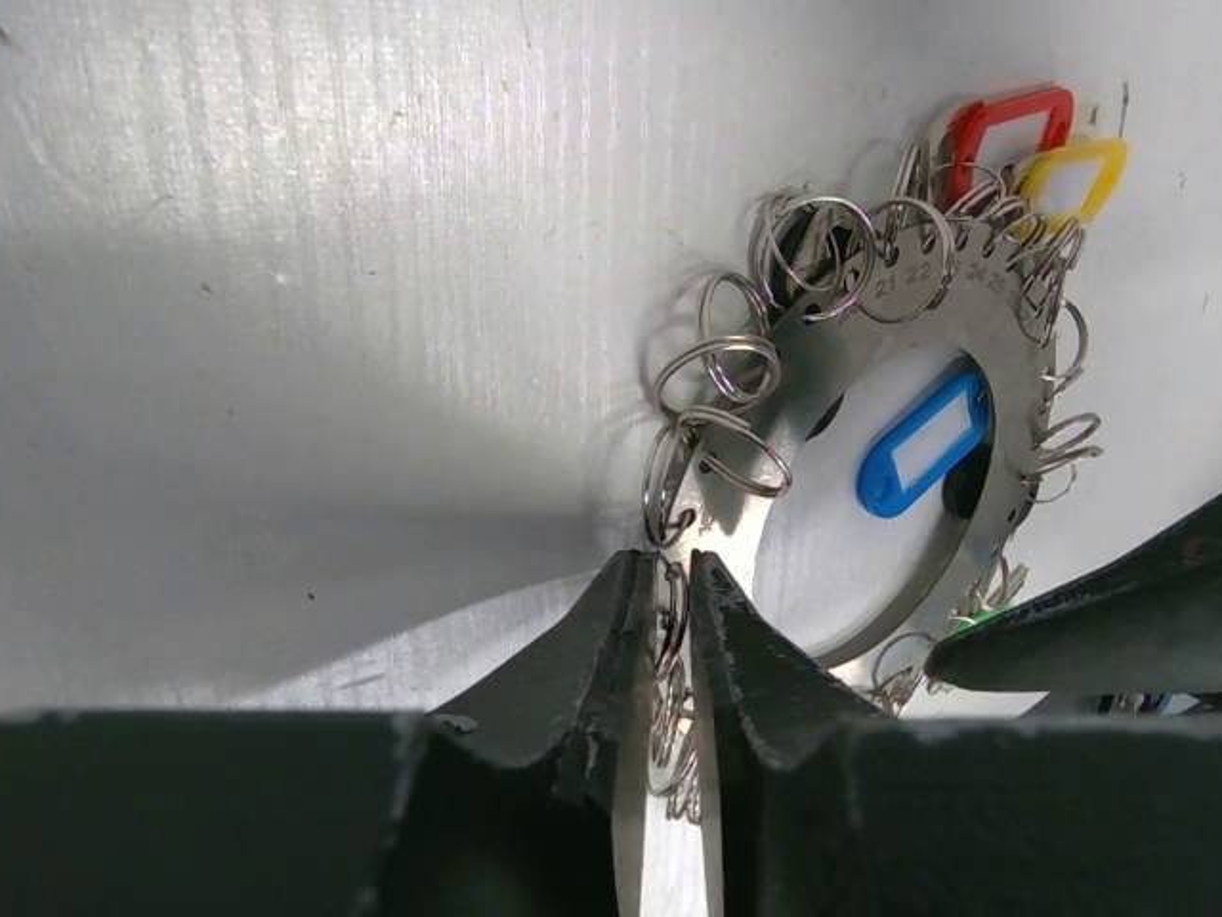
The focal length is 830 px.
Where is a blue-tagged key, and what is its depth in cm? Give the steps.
Location: (934, 434)
Edges: (862, 503), (984, 390)
Apparent size = √((984 − 862)² + (503 − 390)²) = 166 px
Real size ≈ 4.4 cm
Distance from the camera = focal length × real size / apparent size = 830 × 4.4 / 166 = 22.0 cm
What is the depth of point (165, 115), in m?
0.096
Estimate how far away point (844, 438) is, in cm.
19.2
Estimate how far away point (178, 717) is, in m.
0.034
